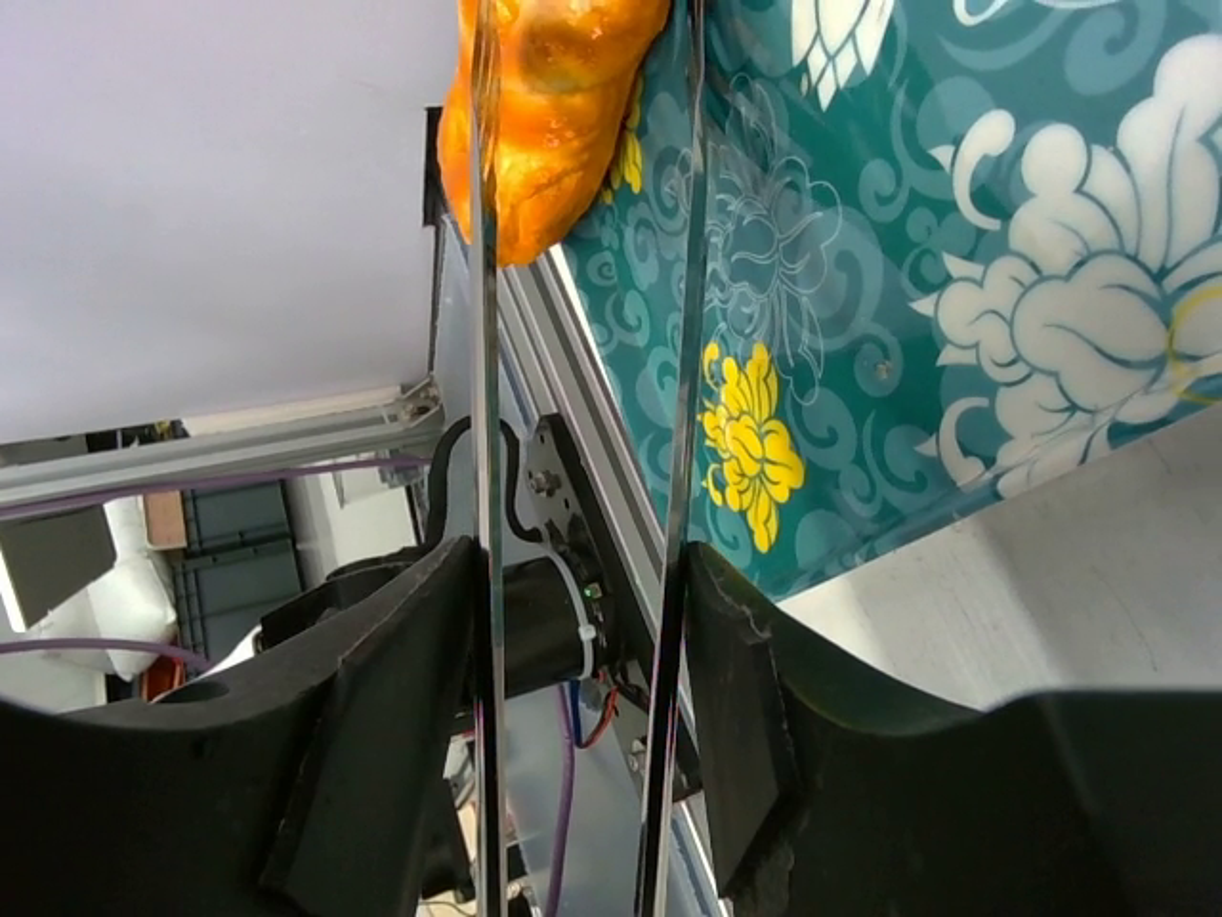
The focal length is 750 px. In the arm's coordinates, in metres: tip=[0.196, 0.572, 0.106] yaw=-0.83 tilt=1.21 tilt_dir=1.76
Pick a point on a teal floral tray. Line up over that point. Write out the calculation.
Teal floral tray: at (965, 291)
Where the gripper would land: (882, 492)
Error right in the image ≈ 0.016 m
Error up in the image ≈ 0.050 m
Image right, in the arm's axes = (cos(yaw), sin(yaw)) = (cos(-0.83), sin(-0.83)) = (0.675, -0.738)
Image up, in the arm's axes = (-sin(yaw), cos(yaw)) = (0.738, 0.675)
Move = error right × image right + error up × image up = 0.016 × (0.675, -0.738) + 0.050 × (0.738, 0.675) = (0.048, 0.022) m
Target = tip + move = (0.196, 0.572) + (0.048, 0.022) = (0.244, 0.594) m
Distance to move = √(0.048² + 0.022²) = 0.053 m
Already lined up (within 0.02 m)? 0.053 ≥ 0.02, so no
